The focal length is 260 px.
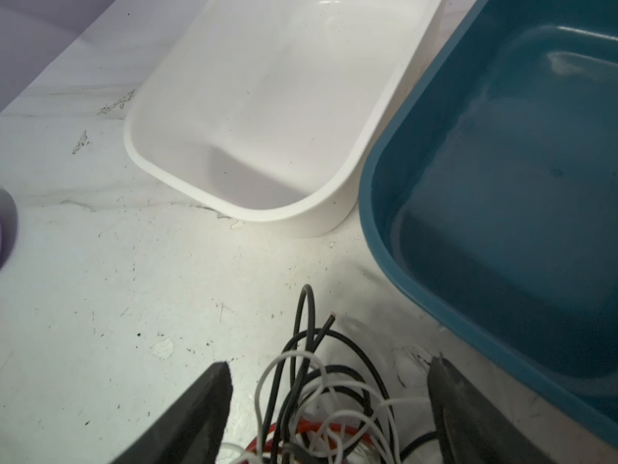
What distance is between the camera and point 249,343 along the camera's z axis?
6.81 inches

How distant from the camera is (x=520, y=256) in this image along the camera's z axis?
0.14 metres

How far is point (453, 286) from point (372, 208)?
0.08m

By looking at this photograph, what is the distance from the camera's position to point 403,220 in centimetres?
16.3

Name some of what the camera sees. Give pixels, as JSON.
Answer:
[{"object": "cables", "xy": [321, 395]}]

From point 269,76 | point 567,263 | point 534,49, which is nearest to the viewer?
point 567,263

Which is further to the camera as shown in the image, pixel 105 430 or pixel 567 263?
pixel 105 430

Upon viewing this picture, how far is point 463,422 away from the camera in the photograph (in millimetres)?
71

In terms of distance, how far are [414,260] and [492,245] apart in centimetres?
4.6

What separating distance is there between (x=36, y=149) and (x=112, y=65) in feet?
0.41

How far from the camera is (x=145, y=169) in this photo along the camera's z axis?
0.512 ft

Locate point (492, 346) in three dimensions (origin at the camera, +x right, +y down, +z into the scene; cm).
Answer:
(6.1, 3.5, 8.3)

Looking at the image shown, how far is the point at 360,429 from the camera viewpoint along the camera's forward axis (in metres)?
0.14

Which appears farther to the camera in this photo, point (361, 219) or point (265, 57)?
point (265, 57)

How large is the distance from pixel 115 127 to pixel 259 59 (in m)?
0.17

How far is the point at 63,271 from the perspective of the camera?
0.777 feet

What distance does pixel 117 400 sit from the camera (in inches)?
7.30

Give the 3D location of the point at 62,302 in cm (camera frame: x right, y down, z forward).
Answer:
(-19.9, 5.3, 22.7)
